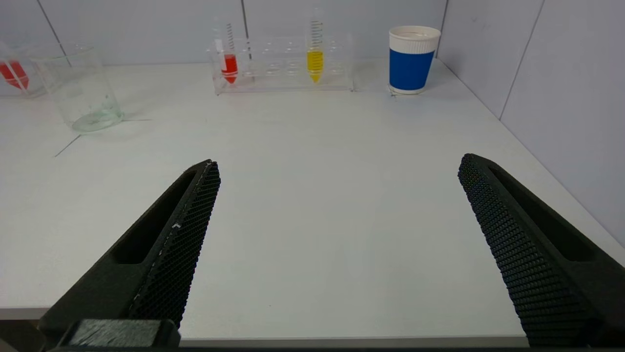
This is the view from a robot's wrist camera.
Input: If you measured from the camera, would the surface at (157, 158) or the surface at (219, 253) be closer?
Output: The surface at (219, 253).
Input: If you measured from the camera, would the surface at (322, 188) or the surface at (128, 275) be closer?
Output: The surface at (128, 275).
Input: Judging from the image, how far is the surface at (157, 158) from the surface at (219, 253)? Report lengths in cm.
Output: Roughly 19.0 cm.
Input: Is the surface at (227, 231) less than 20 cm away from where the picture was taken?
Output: No.
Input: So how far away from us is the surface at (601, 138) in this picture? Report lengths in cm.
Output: Roughly 28.9 cm.
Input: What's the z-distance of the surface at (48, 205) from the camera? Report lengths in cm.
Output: Roughly 33.1 cm.
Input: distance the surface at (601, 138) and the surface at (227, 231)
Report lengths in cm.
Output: Roughly 35.5 cm.
